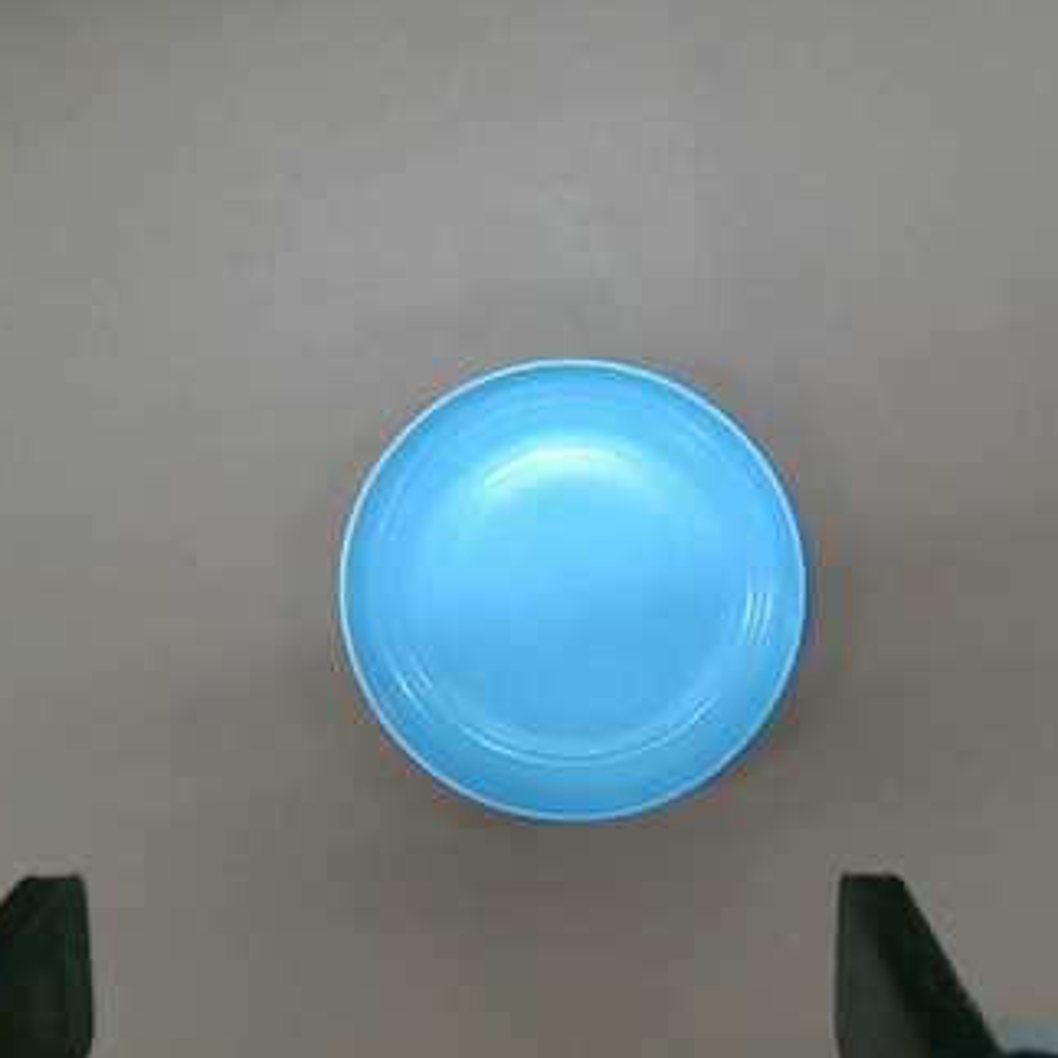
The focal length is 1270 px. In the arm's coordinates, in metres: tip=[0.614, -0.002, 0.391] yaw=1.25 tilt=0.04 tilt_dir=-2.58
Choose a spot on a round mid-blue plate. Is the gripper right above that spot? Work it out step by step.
Round mid-blue plate: pixel (571, 558)
Where the gripper would land: (554, 510)
Offset right in the picture ≈ 0.007 m
Offset up in the picture ≈ -0.021 m
Picture right, in the arm's axes = (cos(yaw), sin(yaw)) = (cos(1.25), sin(1.25)) = (0.315, 0.949)
Picture up, in the arm's axes = (-sin(yaw), cos(yaw)) = (-0.949, 0.315)
Move = offset right × picture right + offset up × picture up = 0.007 × (0.315, 0.949) + (-0.021) × (-0.949, 0.315) = (0.022, 0.000) m
Goal = tip + move = (0.614, -0.002) + (0.022, 0.000) = (0.636, -0.002) m
Length of the move = √(0.022² + 0.000²) = 0.022 m
Lined up (within 0.02 m)? 0.022 ≥ 0.02, so no
